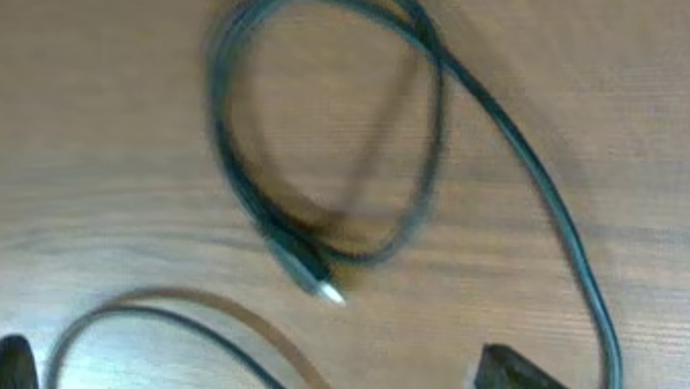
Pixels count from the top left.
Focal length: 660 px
Relative to the camera, pixel <283, 339> sits at a depth of 12.6 in.
The distance from the camera to pixel <90, 102> is 12.9 in.
Relative to the camera, pixel <491, 35> sits at a depth of 11.0 in.
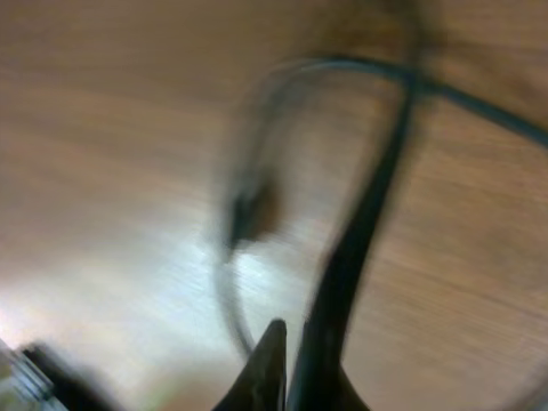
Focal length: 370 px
Relative to the camera, pixel <64, 112> sits at a depth of 12.9 in.
The distance from the camera to pixel <329, 200> is 7.3 in.
Relative to the camera, pixel <497, 147> sits at a depth of 5.3 in.
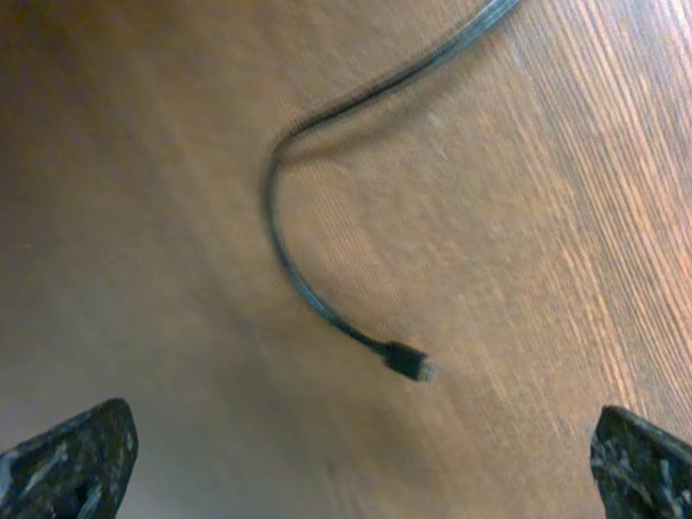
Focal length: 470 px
Relative to the camera, pixel <616, 339> sits at a depth of 8.6 in.
The distance from the camera to pixel <548, 424> is 9.8 in.
Relative to the camera, pixel <560, 303> sits at a depth of 8.7 in.
